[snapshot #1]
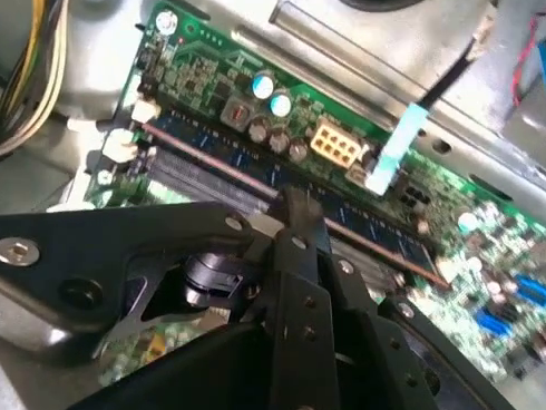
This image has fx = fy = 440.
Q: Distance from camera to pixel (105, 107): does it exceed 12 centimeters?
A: Yes.
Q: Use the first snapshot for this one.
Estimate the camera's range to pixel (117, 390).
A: 6.3 centimeters.
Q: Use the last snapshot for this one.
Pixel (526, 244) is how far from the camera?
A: 20.4 centimeters.
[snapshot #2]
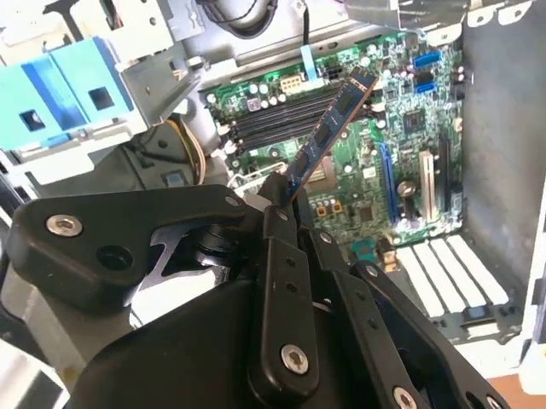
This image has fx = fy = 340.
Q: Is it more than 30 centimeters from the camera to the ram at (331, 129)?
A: No.
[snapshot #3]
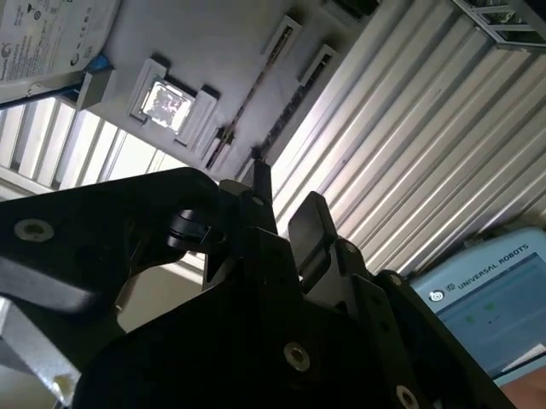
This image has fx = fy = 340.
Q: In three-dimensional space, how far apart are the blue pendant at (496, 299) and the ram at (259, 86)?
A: 34.8 centimeters.
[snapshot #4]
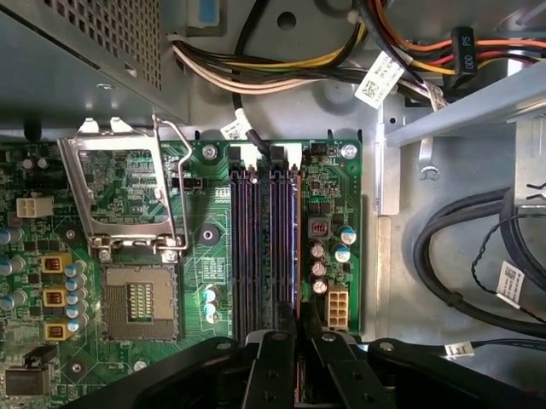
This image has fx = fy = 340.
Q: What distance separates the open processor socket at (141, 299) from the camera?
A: 18.0 centimeters.
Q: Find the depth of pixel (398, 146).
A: 17.0 centimeters.
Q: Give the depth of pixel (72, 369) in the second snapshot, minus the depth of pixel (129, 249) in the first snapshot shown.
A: -2.4 centimeters.
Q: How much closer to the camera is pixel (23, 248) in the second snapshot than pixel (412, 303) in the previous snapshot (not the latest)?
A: 4.1 centimeters.
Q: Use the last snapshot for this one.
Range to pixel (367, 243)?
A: 18.6 centimeters.
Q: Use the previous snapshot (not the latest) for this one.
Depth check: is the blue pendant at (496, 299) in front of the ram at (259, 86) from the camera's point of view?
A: No.
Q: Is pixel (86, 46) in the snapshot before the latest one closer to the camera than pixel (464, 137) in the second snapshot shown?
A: Yes.
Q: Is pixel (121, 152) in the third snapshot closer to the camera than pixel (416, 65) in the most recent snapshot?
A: No.
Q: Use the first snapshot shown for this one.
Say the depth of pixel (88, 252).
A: 7.8 centimeters.
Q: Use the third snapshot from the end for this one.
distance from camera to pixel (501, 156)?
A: 29.4 centimeters.
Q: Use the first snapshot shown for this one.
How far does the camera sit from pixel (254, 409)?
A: 6.6 centimeters.
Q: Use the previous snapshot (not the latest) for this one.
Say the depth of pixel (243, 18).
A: 26.4 centimeters.
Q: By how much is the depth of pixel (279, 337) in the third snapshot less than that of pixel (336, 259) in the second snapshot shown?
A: 4.6 centimeters.
